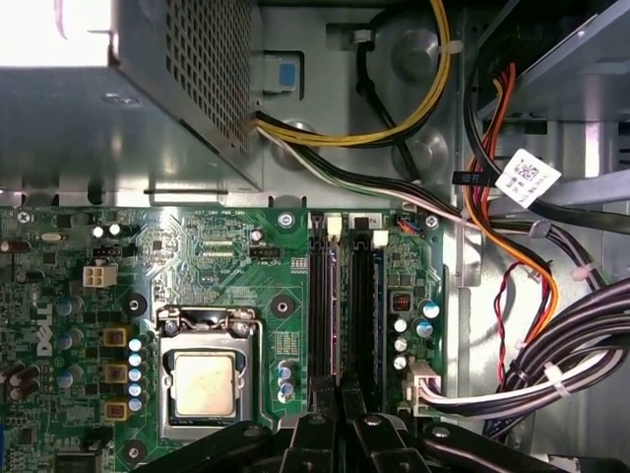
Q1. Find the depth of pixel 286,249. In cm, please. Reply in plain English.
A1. It's about 19.6 centimetres away.

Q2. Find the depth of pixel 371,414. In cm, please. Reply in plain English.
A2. It's about 11.6 centimetres away.

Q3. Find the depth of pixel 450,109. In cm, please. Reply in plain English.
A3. It's about 20.3 centimetres away.

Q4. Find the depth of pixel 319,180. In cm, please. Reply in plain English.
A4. It's about 20.3 centimetres away.

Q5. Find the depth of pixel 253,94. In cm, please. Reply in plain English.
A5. It's about 17.5 centimetres away.

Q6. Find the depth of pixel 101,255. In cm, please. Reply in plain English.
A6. It's about 19.2 centimetres away.

